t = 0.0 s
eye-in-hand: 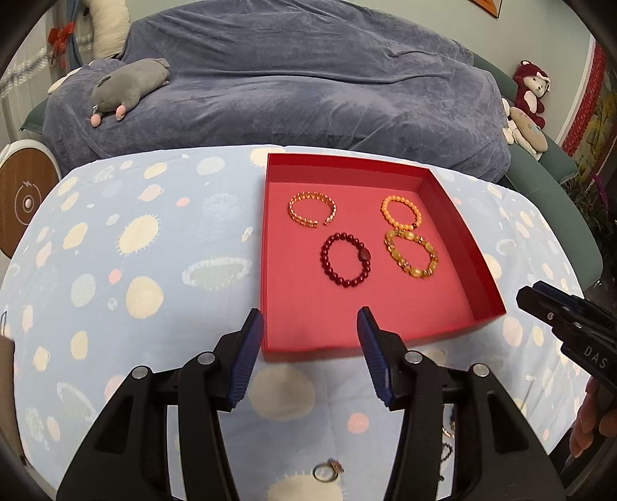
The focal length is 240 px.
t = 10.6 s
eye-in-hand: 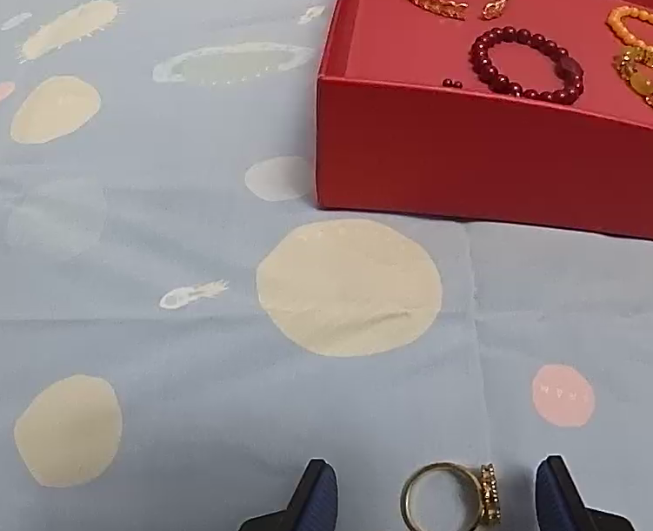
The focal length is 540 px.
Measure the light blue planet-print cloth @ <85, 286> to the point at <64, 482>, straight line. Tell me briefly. ~6.1 cm
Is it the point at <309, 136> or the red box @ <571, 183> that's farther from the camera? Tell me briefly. Farther: the point at <309, 136>
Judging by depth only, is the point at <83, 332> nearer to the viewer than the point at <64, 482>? No.
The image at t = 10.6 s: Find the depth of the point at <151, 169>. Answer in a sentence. That's 18.9 cm.
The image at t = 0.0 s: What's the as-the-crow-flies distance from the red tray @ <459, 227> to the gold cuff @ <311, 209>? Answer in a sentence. It comes to 19.4 cm.
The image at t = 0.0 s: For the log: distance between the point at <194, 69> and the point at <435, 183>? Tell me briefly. Just about 121.8 cm.
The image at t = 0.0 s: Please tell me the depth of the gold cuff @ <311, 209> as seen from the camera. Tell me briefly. About 29.5 cm from the camera.
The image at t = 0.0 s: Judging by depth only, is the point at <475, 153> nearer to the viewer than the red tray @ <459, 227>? No.
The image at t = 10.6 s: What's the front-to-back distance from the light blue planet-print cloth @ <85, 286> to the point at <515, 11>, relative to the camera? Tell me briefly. Roughly 11.4 cm farther from the camera.
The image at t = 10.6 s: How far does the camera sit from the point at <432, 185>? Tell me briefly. Estimated at 16.1 cm.
